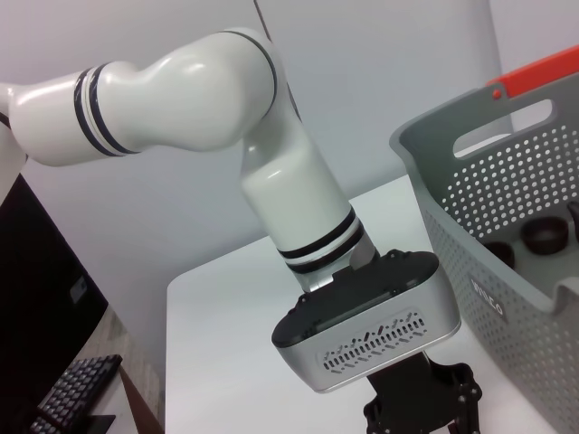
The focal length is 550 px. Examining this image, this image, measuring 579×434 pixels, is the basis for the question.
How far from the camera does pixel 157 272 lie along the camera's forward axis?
0.889 metres

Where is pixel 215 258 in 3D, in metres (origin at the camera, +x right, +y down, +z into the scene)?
(-0.129, 0.061, 0.892)

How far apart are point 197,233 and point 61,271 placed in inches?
11.07

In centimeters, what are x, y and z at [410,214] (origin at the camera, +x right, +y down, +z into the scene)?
(15.9, -0.8, 75.4)

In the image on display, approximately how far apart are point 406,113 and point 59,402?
2.601 ft

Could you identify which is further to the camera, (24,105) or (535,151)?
(535,151)

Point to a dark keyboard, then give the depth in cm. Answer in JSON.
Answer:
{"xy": [77, 384], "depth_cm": 103.0}

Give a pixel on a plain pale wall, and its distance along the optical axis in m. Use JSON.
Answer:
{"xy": [380, 81], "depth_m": 0.806}

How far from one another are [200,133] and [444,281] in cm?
17.6

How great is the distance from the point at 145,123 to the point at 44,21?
0.441 metres

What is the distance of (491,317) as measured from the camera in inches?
17.26

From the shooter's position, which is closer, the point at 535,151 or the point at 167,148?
the point at 535,151

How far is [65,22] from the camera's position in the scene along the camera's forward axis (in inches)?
27.49

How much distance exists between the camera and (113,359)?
106.1 centimetres

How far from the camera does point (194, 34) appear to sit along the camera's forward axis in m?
0.731

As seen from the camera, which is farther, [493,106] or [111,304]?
[111,304]

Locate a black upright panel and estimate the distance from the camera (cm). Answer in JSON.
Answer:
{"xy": [41, 299], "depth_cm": 91.9}

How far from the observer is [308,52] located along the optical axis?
2.518 feet

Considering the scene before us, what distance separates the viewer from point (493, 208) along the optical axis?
1.979 feet

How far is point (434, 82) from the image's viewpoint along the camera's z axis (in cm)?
82.2
